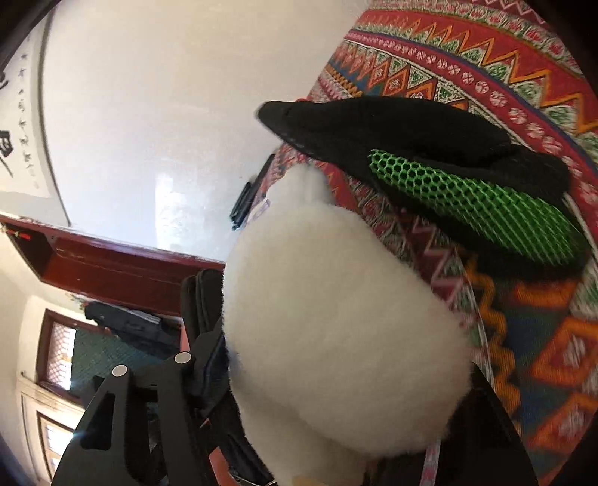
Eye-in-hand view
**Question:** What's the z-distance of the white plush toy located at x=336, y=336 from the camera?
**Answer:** 68 mm.

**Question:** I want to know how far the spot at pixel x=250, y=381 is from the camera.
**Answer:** 77 mm.

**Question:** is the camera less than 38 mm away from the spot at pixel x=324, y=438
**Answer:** No.

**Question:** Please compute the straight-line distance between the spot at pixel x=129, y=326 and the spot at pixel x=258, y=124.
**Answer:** 1883 mm.

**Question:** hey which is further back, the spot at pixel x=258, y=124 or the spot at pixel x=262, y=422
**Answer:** The spot at pixel x=258, y=124.

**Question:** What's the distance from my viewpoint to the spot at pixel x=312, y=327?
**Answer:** 71 mm.

